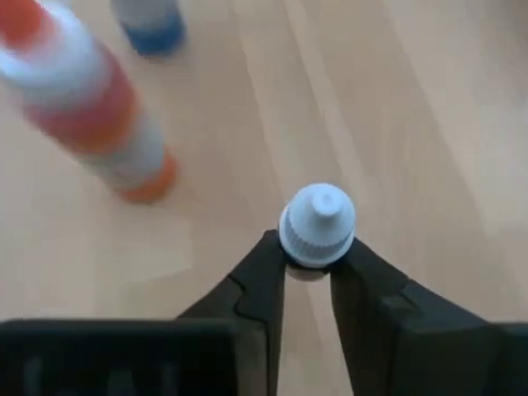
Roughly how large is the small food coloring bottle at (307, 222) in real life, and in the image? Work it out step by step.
Physical size ≈ 1.9 cm
Endpoints: (288, 203), (342, 257)
Size in pixels = sqrt((342 - 288)^2 + (257 - 203)^2) = 76 px
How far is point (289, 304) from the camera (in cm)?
15.9
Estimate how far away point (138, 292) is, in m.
0.162
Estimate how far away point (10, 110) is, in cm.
19.6
